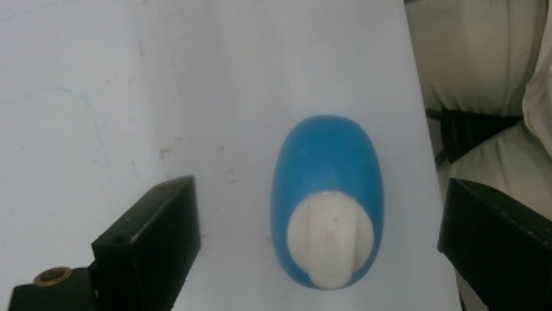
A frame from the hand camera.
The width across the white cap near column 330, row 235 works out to 3 cm.
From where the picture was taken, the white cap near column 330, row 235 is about 12 cm away.
